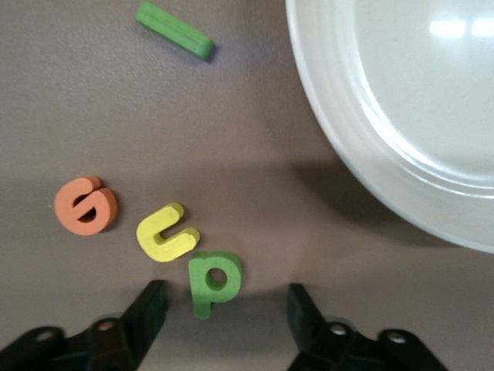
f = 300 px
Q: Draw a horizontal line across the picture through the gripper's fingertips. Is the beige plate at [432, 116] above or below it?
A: above
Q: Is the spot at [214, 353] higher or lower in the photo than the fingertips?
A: lower
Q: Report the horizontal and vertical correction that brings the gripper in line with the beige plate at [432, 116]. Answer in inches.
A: 3.4 to the right, 3.7 up
